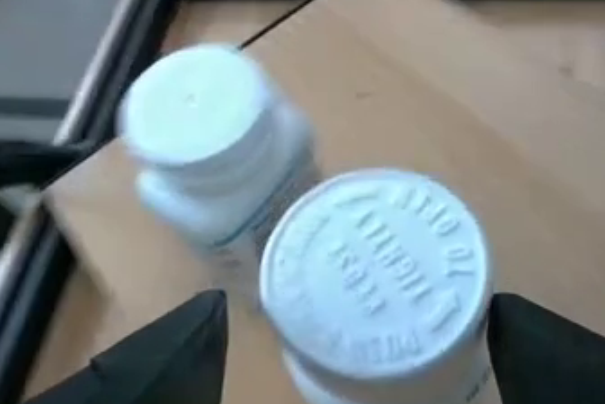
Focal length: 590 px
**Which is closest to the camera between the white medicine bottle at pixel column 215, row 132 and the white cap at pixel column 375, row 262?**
white cap

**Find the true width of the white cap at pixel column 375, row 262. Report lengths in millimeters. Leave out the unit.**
40

